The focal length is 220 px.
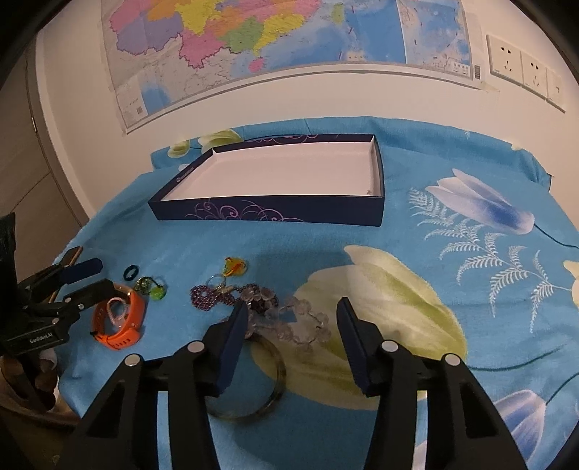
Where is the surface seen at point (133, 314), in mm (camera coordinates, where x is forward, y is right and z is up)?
(147, -133, -54)

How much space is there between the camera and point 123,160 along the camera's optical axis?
58.9 centimetres

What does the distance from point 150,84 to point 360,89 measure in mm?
517

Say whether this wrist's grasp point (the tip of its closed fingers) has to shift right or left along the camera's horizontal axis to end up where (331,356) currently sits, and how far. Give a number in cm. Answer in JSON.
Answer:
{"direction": "right", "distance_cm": 2.3}

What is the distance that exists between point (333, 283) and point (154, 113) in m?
0.631

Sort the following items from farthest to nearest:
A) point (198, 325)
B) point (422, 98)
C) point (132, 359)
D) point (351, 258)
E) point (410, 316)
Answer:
point (422, 98) → point (351, 258) → point (198, 325) → point (410, 316) → point (132, 359)

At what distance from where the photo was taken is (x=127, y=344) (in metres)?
0.137

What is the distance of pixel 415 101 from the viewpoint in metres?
0.285

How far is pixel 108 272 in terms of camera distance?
0.708ft

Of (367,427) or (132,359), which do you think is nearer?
(132,359)

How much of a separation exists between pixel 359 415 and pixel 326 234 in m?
0.148

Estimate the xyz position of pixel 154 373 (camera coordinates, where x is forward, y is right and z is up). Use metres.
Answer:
(0.062, -0.051, -0.046)

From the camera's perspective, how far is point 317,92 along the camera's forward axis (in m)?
0.334

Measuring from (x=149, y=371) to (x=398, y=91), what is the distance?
46.4 centimetres

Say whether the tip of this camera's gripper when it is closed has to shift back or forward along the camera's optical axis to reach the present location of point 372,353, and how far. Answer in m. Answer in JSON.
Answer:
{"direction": "back", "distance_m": 0.056}

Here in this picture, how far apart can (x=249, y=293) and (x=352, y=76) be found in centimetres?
39.1

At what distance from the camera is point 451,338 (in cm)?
10.4

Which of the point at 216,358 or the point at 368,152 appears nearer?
the point at 216,358

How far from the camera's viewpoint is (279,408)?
0.101 m

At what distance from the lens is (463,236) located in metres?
0.162

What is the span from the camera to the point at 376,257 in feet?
0.546

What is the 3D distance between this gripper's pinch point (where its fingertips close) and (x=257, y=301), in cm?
3.0

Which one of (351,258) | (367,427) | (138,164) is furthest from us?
(138,164)

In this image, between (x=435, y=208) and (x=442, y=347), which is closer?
(x=442, y=347)

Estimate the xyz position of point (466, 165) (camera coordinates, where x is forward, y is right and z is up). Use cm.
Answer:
(25.5, 28.3, 13.6)

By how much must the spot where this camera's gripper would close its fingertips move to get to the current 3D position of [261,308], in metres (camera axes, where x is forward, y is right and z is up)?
(0.017, -0.021, -0.003)

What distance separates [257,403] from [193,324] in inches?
3.07
